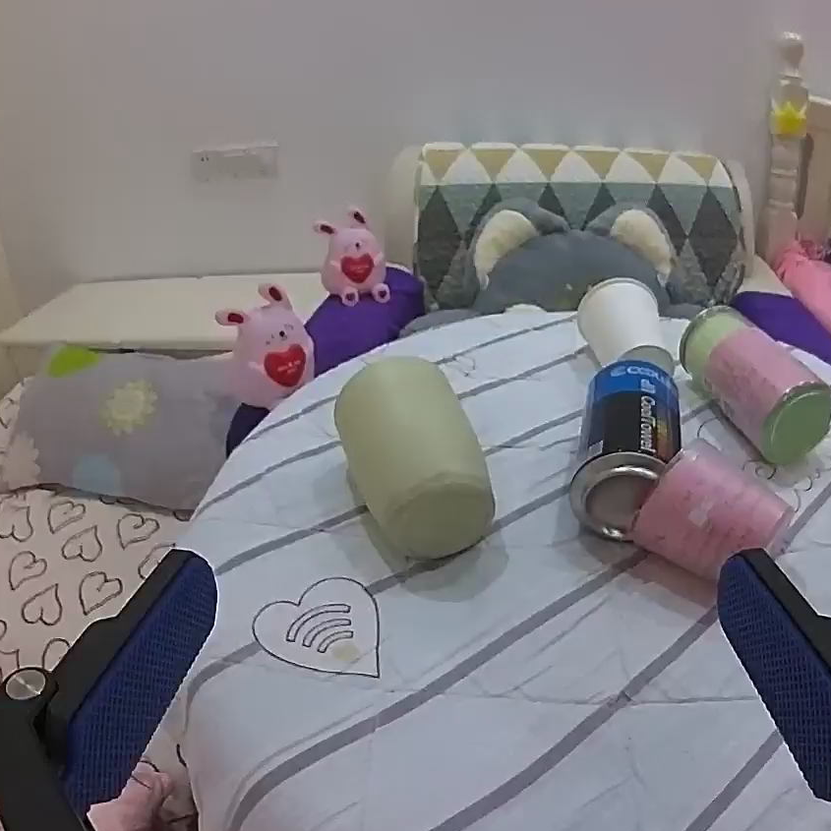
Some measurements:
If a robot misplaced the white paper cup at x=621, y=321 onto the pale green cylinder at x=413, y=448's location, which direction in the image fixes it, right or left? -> Right
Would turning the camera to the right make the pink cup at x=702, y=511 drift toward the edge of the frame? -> No
